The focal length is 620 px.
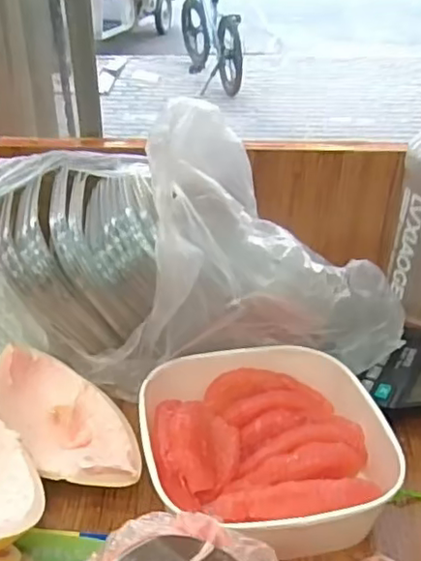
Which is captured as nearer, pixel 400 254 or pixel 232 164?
pixel 232 164

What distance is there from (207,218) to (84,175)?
0.605ft

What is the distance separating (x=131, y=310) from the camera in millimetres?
479

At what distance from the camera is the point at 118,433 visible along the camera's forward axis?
17.29 inches

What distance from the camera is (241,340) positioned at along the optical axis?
1.637 ft

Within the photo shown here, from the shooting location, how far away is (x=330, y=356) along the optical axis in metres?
0.49

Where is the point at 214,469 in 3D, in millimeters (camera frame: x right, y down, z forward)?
(3, 131, 418)

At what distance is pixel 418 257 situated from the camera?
0.57 metres

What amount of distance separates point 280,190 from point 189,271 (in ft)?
0.73

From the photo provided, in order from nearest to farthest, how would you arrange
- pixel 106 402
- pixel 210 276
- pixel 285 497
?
pixel 285 497
pixel 210 276
pixel 106 402

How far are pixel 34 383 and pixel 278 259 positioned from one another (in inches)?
8.54

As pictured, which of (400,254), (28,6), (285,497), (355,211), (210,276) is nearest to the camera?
(285,497)

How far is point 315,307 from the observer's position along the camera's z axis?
1.457 ft

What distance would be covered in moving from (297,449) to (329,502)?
0.175 ft

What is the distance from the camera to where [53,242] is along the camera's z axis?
460 millimetres

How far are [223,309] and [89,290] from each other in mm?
110

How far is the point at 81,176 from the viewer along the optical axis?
53.5 centimetres

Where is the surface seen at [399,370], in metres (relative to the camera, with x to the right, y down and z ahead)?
(0.157, 0.077, 0.522)

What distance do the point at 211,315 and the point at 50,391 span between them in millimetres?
147

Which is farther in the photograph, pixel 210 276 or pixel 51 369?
pixel 51 369

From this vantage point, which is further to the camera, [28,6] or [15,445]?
[28,6]

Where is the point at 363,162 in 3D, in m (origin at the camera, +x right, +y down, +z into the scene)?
(0.143, -0.109, 0.609)

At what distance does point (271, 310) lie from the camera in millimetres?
445
